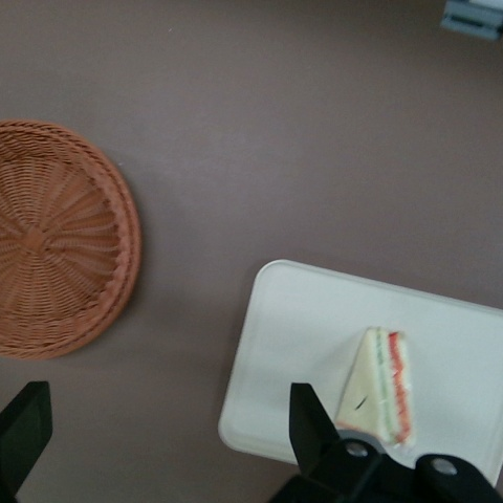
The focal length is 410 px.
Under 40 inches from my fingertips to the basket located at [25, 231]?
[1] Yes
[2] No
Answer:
[1] Yes
